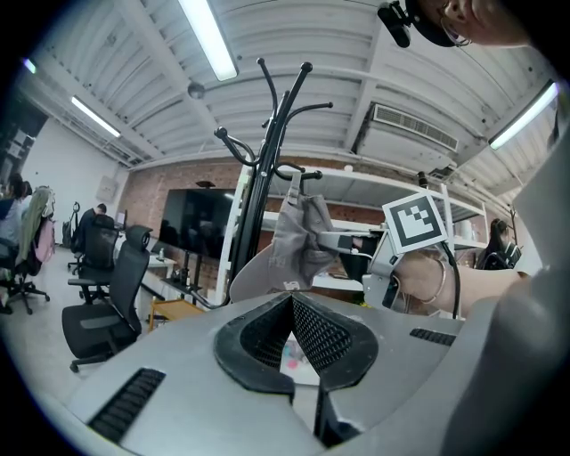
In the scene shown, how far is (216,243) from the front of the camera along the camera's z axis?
1.18m

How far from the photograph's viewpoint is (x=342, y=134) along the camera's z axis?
1610 millimetres

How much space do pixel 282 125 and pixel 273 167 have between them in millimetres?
150

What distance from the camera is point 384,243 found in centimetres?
15.2

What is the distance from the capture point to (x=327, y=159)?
1.74 m

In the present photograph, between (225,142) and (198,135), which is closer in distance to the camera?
(225,142)

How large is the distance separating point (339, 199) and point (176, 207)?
1929 mm

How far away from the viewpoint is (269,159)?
11.47 inches

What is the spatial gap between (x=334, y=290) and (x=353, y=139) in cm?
186.8

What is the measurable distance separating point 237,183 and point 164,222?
3.597ft

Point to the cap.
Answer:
(299, 233)

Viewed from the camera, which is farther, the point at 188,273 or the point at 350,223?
the point at 188,273

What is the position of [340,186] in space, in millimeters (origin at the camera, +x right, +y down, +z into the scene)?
(502, -380, 1179)

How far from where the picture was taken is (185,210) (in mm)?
1294

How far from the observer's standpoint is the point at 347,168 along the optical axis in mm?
1046

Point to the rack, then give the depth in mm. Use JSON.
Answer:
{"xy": [256, 187], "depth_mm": 283}

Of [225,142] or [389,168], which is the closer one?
[225,142]

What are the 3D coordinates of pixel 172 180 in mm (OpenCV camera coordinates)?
(-2124, -871, 1975)

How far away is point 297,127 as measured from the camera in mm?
1649
